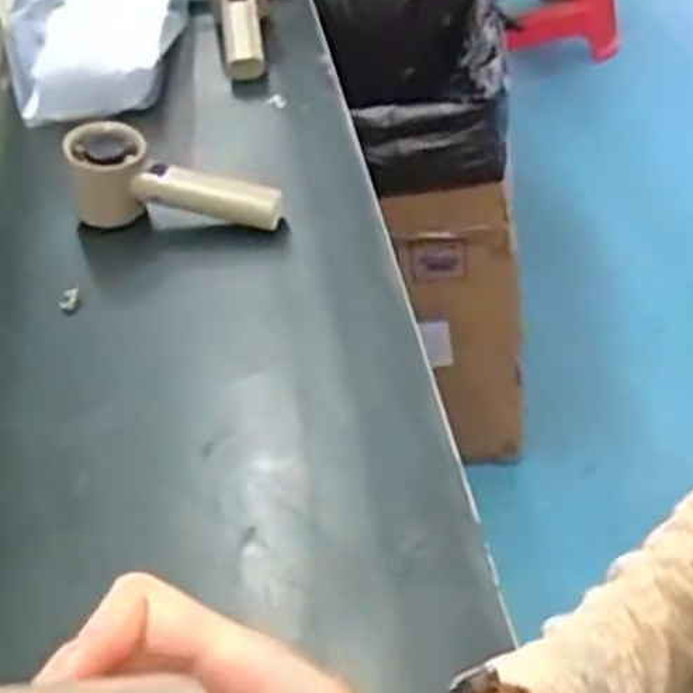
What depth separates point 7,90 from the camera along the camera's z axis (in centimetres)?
89.6

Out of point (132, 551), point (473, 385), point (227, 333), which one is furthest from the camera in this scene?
point (473, 385)

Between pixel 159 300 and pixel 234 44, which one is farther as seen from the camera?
pixel 234 44

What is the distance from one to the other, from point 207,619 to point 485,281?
101.5 centimetres

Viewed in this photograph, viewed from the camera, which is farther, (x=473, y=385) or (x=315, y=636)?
(x=473, y=385)

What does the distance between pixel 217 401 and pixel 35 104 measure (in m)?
0.37

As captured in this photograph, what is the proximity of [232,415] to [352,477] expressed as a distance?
0.08 m

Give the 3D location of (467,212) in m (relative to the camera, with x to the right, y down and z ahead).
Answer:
(0.140, -0.155, 1.188)

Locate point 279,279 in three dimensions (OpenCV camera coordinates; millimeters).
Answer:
(-46, -46, 696)

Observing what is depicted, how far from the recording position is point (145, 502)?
0.56 meters

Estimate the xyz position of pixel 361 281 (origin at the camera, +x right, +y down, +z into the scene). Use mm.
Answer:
(10, -42, 673)

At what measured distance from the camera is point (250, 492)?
0.56m

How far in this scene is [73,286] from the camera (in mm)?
704

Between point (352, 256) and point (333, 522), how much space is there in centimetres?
21.1

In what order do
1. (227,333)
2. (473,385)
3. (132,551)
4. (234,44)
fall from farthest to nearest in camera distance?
1. (473,385)
2. (234,44)
3. (227,333)
4. (132,551)

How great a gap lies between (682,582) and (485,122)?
2.587 ft

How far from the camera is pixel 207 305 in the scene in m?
0.69

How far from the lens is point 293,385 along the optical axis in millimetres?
619

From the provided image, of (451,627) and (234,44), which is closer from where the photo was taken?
(451,627)

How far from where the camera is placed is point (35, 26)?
83.3 centimetres

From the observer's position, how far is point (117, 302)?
0.69 meters

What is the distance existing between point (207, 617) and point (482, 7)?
1073 mm

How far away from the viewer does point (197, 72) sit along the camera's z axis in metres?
0.90
